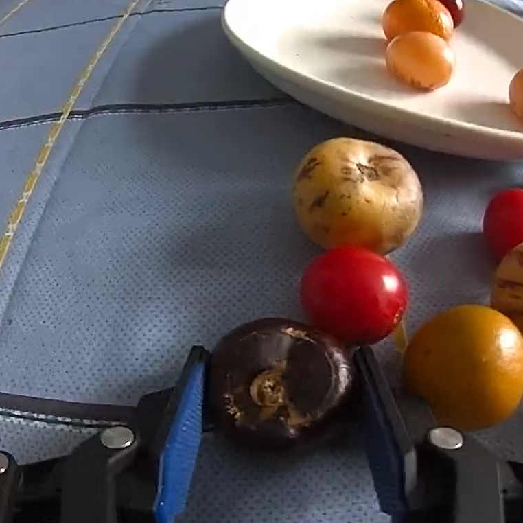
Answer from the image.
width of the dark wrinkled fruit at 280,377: 3.8 cm
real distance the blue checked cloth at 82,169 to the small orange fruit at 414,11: 21.5 cm
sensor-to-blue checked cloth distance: 18.4 cm
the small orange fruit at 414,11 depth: 22.5 cm
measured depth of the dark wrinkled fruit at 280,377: 10.6 cm
